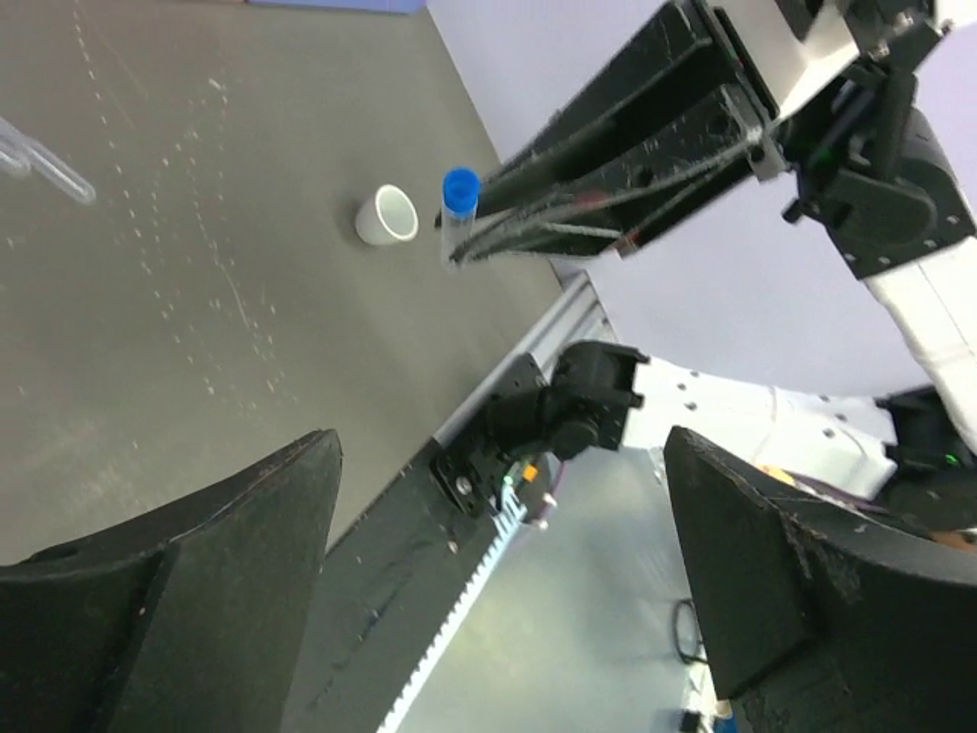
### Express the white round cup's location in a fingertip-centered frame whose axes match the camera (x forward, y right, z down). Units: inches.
(13.3, -3.5, -5.4)

